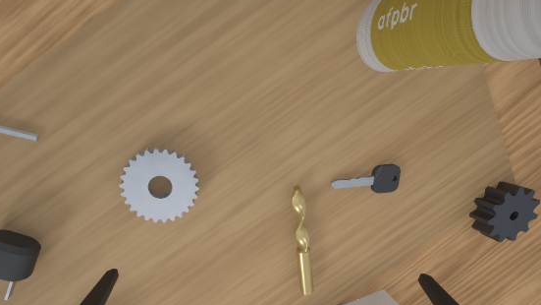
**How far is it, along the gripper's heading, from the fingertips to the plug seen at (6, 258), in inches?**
1.9 inches

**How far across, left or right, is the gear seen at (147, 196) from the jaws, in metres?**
left 0.067 metres

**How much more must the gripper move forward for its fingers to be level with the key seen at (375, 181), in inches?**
4.4 inches

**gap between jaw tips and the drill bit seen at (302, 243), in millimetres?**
111 millimetres

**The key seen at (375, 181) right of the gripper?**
yes

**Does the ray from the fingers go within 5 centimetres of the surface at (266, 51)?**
no

